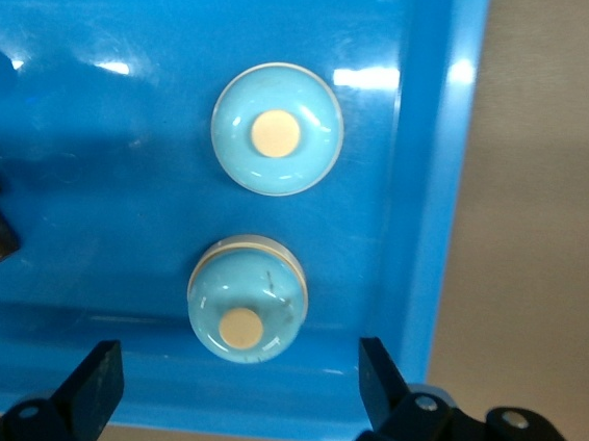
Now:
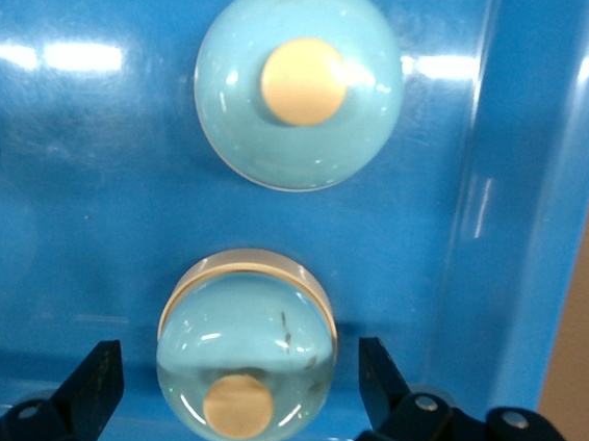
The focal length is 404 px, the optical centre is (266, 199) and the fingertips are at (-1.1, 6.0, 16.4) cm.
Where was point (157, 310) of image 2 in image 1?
[187, 275]
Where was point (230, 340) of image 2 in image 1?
[235, 289]
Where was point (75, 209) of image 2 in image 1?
[131, 209]
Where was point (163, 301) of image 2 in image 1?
[191, 269]
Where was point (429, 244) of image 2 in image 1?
[368, 230]
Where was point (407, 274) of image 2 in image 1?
[355, 250]
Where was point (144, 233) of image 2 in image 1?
[178, 225]
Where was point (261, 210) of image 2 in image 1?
[256, 208]
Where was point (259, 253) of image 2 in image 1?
[254, 237]
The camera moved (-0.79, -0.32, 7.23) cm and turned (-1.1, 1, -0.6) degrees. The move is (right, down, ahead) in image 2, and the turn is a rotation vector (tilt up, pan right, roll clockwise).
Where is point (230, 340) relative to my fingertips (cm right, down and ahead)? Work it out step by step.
In image 1: (235, 289)
Lens distortion: small
With the camera's turn undone = (235, 289) rotated by (1.1, -1, 0.6) degrees = (227, 281)
Shift in y = 281 - 340 = -59 px
Pixels from centre = 281 - 199 = 82 px
Depth = (focal length * move down - pixels from centre * move ahead) / shift = (404 * (-0.32) - 82 * 7.23) / (-59) = (-129.28 - 592.86) / (-59) = -722.14 / (-59) = 12.2 cm
Right of the camera = (x - centre x) * depth / focal length = (230 - 266) * 12.2 / 404 = -1.1 cm
Down from the camera = (y - centre y) * depth / focal length = (340 - 199) * 12.2 / 404 = 4.3 cm
Offset = (right, down, depth) - fingertips = (-1.1, 4.3, 12.2) - (-1.1, 6.0, 16.4) = (0.0, -1.7, -4.2) cm
Between the fingers? no
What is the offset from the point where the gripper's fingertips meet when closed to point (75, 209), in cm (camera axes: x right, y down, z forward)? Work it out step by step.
In image 1: (131, 209)
Lens distortion: small
With the camera's turn undone = (131, 209) rotated by (1.1, -1, 0.6) degrees = (123, 200)
Shift in x = 123 - 75 = 48 px
Pixels from centre = 123 - 266 = -143 px
Depth = (focal length * move right - pixels from centre * move ahead) / shift = (404 * (-0.79) - (-143) * 7.23) / 48 = (-319.16 - (-1033.89)) / 48 = 714.73 / 48 = 14.9 cm
Right of the camera = (x - centre x) * depth / focal length = (75 - 266) * 14.9 / 404 = -7.0 cm
Down from the camera = (y - centre y) * depth / focal length = (209 - 199) * 14.9 / 404 = 0.4 cm
Offset = (right, down, depth) - fingertips = (-7.0, 0.4, 14.9) - (-1.1, 6.0, 16.4) = (-5.9, -5.6, -1.5) cm
Between the fingers? no
